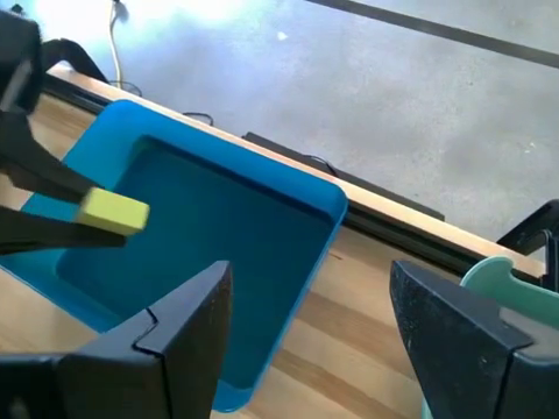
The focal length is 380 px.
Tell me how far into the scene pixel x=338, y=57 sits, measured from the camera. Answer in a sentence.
The camera is 1.58 metres from pixel x=338, y=57.

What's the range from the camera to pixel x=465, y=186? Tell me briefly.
Looks like 1.30 metres.

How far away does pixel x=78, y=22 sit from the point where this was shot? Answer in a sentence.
Pixel x=78, y=22 sits about 1.75 metres away.

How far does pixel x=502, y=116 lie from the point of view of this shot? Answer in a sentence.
It's about 1.41 metres away.

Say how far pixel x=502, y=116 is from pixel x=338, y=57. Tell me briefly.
Best guess: 0.68 metres.

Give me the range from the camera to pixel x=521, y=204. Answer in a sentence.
Its depth is about 1.26 metres.

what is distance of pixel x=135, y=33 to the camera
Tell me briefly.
Approximately 1.73 metres.

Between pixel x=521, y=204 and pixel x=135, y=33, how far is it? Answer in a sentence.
My estimate is 1.73 metres.

